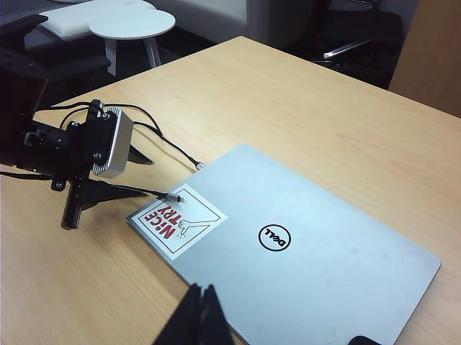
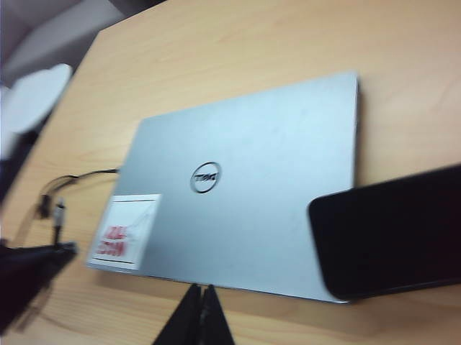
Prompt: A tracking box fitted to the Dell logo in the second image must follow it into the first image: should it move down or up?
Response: down

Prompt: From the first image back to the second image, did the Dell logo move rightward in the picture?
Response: no

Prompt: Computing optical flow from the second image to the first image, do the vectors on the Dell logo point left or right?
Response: right

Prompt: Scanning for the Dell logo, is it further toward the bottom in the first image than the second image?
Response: yes

